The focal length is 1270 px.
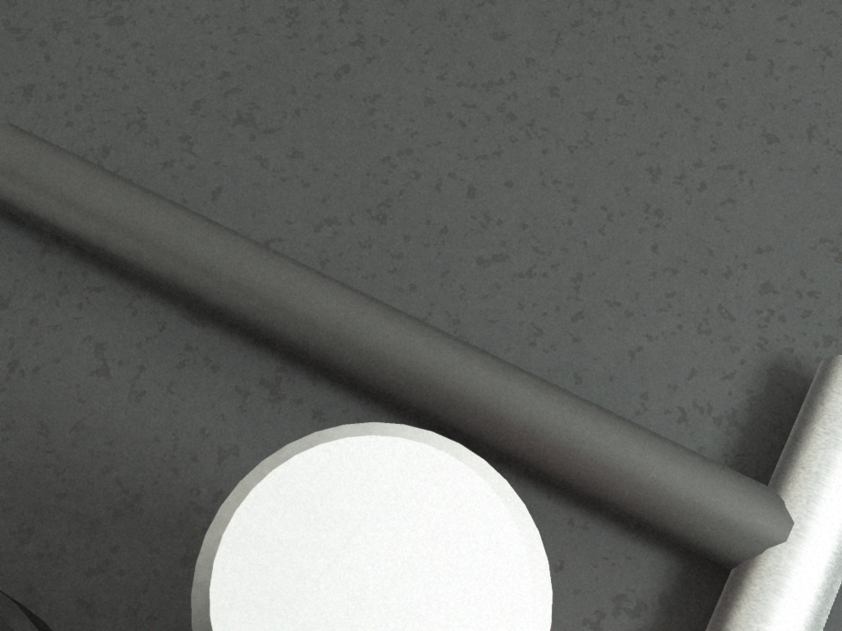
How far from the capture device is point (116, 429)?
36.8 cm

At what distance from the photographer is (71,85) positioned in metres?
0.416

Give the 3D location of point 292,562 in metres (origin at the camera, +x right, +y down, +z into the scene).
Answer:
(-0.023, 0.045, 0.230)

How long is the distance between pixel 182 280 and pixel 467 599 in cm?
17.0

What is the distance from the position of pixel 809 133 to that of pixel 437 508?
0.232 metres

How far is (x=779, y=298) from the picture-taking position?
1.259ft

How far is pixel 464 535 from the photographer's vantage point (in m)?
0.231

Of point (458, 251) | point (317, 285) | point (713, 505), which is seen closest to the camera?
point (713, 505)

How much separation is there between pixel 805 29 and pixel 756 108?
37 mm

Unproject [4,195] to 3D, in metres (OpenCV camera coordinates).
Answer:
(-0.124, -0.036, 0.377)

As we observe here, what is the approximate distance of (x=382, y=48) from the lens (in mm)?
421

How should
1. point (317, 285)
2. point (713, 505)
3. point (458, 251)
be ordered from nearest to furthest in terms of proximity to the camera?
point (713, 505), point (317, 285), point (458, 251)

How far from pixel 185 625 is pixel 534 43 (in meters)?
0.217

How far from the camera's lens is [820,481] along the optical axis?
334mm

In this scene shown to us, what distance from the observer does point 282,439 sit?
36.7 centimetres

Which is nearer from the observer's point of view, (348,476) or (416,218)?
(348,476)

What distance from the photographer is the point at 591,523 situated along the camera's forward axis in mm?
356

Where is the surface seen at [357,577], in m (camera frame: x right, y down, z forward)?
(-0.012, 0.047, 0.228)

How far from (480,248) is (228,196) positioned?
0.081 m

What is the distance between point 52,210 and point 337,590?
0.191 meters

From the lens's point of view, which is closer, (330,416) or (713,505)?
(713,505)

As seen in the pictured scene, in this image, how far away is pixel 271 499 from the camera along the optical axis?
234 millimetres

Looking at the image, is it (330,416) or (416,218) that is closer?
(330,416)
